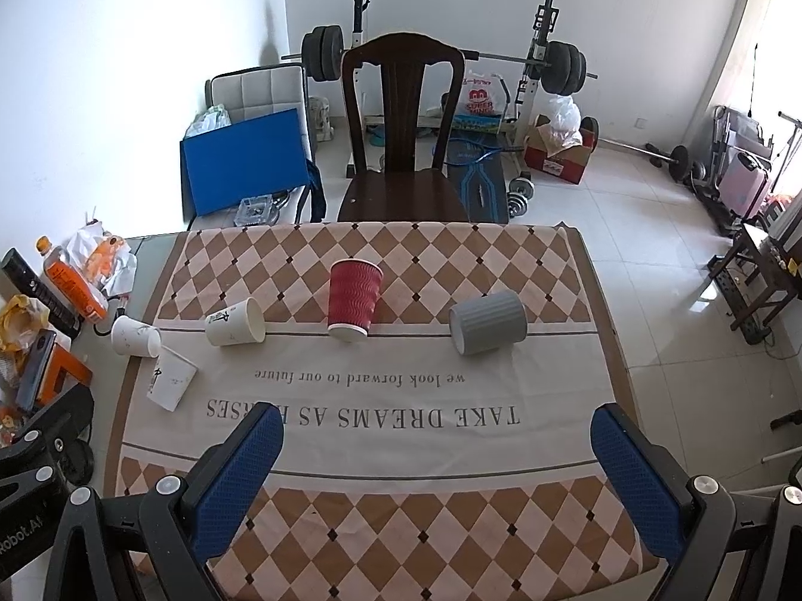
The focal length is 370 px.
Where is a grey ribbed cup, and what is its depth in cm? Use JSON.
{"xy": [484, 324], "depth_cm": 52.4}
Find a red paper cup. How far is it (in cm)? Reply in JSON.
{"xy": [355, 278], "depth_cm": 55.7}
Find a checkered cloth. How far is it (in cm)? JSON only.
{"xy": [425, 555], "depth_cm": 39.8}
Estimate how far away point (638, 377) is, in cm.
136.0
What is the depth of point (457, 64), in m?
1.072
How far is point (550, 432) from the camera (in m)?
0.510
